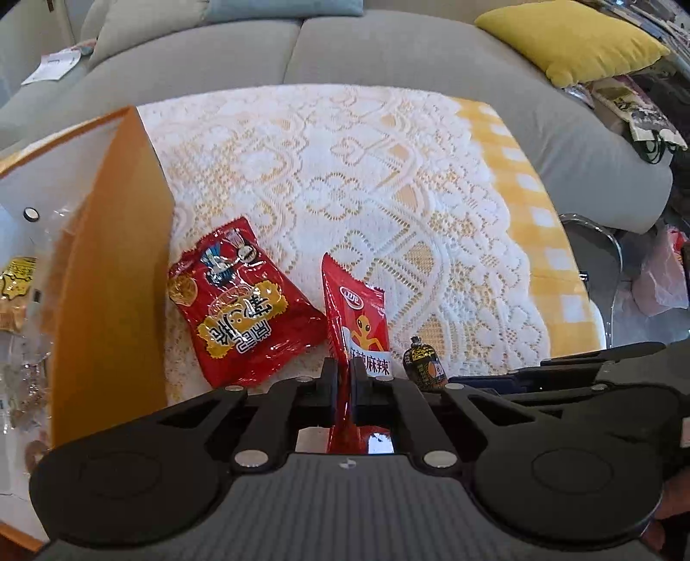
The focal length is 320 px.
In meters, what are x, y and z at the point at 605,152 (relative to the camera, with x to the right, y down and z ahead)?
(0.573, -0.302, 0.494)

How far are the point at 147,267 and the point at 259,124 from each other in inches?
9.38

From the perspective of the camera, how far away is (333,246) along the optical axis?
26.2 cm

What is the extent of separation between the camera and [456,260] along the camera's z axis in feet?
0.86

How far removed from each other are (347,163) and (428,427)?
0.29 meters

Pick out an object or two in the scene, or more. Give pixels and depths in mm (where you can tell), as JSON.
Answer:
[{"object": "white lace cloth", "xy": [367, 181]}, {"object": "grey sofa", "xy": [388, 52], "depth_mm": 485}, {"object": "orange box", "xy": [116, 258], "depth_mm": 156}, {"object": "yellow cushion", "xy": [569, 43]}]

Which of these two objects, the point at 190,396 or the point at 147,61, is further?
the point at 147,61

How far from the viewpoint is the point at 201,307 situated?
0.20 meters

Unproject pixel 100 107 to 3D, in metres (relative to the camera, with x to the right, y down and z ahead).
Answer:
(-0.493, -0.362, 0.421)

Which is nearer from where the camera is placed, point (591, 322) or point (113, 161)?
point (113, 161)

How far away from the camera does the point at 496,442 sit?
0.06 metres

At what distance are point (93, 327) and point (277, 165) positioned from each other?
0.24 metres

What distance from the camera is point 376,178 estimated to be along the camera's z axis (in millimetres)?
305

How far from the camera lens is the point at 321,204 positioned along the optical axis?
28.4cm

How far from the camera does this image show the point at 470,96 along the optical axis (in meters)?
0.45

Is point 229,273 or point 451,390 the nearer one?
point 451,390

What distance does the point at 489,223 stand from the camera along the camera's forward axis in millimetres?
287

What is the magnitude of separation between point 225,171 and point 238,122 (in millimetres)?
99
